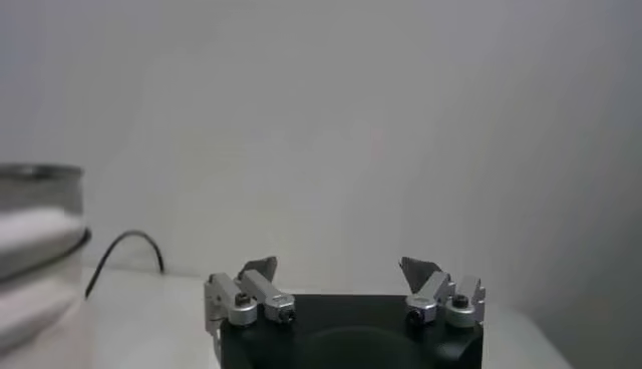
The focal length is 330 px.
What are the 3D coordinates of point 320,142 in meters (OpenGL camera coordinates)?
(-0.007, 0.069, -0.526)

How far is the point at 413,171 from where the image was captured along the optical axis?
1.667 feet

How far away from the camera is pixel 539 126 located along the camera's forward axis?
18.41 inches

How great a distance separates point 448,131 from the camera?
49.0 cm

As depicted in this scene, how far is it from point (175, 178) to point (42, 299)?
34.9 centimetres

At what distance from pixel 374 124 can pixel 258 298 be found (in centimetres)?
39.6

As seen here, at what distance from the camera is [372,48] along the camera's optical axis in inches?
19.23

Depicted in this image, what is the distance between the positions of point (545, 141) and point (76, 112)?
794 mm

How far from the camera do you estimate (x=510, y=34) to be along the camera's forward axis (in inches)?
17.88

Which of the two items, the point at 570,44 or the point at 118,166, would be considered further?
the point at 118,166

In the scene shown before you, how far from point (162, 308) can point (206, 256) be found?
0.12 meters

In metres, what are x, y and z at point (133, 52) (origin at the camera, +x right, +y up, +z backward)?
(-0.329, 0.230, -0.561)

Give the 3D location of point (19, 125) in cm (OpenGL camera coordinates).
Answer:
(-59.4, 11.7, -63.4)

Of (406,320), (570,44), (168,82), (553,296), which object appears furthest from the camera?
(168,82)

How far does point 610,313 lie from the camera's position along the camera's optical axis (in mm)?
494

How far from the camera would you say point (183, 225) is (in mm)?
593

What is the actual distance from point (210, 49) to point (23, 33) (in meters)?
0.37

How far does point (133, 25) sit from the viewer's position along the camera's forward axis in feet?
1.81

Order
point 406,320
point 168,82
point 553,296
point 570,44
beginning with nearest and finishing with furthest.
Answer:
1. point 406,320
2. point 570,44
3. point 553,296
4. point 168,82

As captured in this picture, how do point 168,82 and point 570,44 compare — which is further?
point 168,82

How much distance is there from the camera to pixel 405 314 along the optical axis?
0.490 feet

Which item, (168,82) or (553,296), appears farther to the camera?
(168,82)

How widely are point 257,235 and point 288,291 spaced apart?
11.0cm
